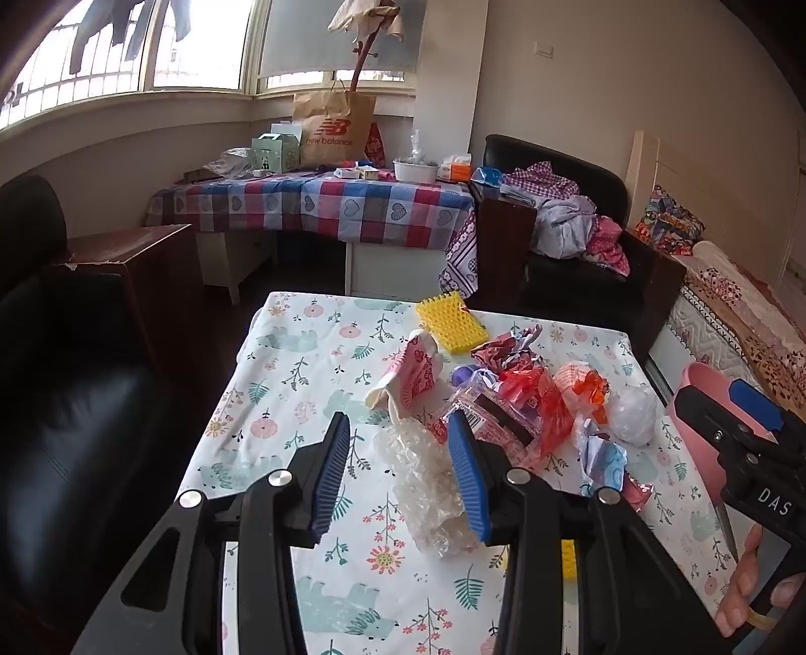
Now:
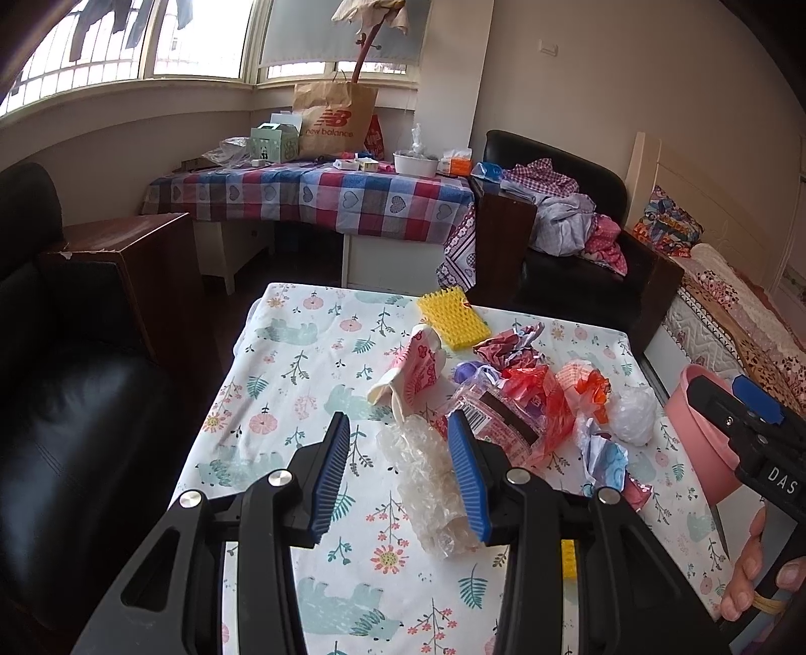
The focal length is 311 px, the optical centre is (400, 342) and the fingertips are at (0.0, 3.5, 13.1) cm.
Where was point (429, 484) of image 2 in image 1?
[422, 485]
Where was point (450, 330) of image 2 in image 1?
[448, 334]
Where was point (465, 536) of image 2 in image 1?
[460, 536]
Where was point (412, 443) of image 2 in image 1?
[407, 445]
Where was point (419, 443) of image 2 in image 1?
[413, 445]
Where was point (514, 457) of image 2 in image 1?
[511, 458]
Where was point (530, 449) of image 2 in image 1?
[526, 451]
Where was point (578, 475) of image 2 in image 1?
[576, 476]
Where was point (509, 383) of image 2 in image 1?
[504, 385]
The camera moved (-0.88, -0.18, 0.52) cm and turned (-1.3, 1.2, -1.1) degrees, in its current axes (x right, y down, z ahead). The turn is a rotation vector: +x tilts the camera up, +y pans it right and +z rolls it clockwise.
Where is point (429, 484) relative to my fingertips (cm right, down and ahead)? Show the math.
Match in image 1: (422, 485)
Lens distortion: too large to triangulate
Depth ≈ 17.1 cm
Right of the camera ≈ 1.7 cm
Down from the camera ≈ 8.5 cm
From the fingertips = (right, down, depth) - fingertips = (1.7, 8.5, 17.1) - (0.0, 3.5, 13.1) = (1.7, 5.0, 4.0) cm
Between the fingers? no
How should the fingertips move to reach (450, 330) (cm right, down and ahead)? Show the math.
Match in image 1: (448, 334)
Lens distortion: small
With the camera's turn undone = (448, 334) rotated by (1.3, -1.2, 1.1) degrees = (442, 328)
Shift in x = 442 - 450 = -8 px, too small to triangulate
Depth ≈ 34.3 cm
Right of the camera = (x - centre x) × depth / focal length = (450 - 400) × 34.3 / 311 = 5.5 cm
Down from the camera = (y - centre y) × depth / focal length = (330 - 342) × 34.3 / 311 = -1.3 cm
From the fingertips = (right, down, depth) - fingertips = (5.5, -1.3, 34.3) - (0.0, 3.5, 13.1) = (5.5, -4.8, 21.2) cm
Between the fingers? no
